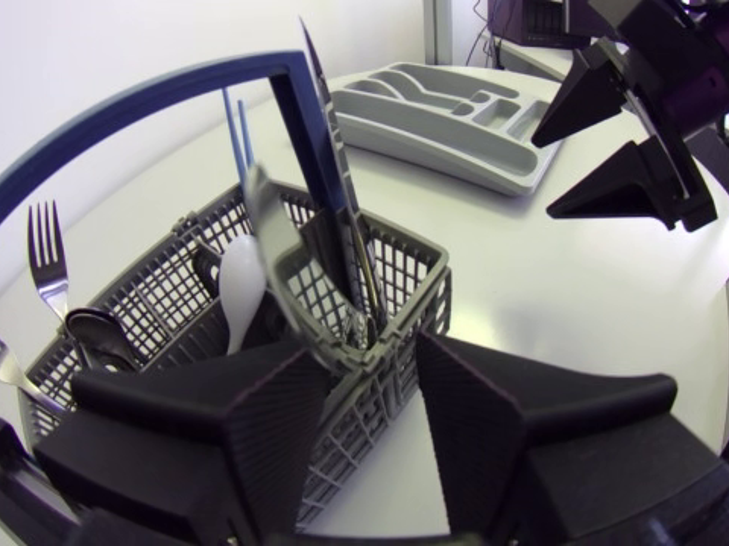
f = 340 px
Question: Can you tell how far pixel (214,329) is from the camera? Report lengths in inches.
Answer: 5.9 inches.

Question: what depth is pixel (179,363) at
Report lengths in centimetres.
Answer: 14.0 centimetres.

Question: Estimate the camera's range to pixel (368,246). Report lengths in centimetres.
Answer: 18.1 centimetres.

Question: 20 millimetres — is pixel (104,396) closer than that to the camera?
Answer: No.

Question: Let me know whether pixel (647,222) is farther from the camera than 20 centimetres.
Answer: Yes.

